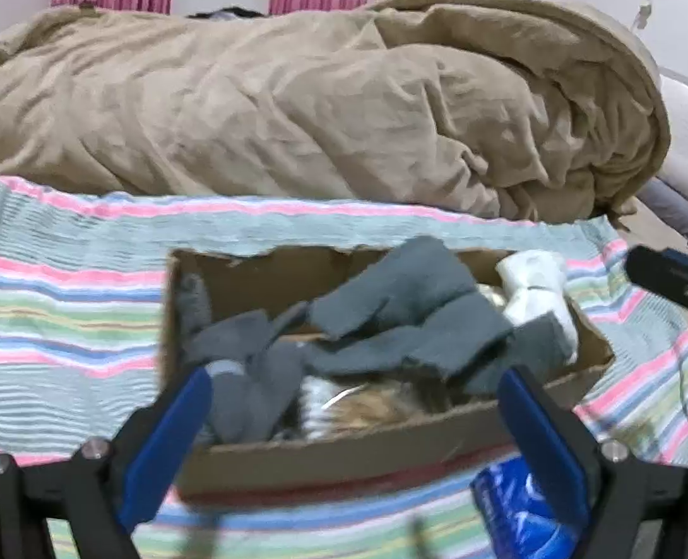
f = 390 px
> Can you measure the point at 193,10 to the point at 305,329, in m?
2.775
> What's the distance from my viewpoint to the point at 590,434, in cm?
7.4
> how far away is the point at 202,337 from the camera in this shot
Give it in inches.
7.9
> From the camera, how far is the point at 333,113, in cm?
38.7
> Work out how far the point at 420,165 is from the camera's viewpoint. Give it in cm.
40.4
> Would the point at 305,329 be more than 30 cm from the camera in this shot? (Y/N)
N
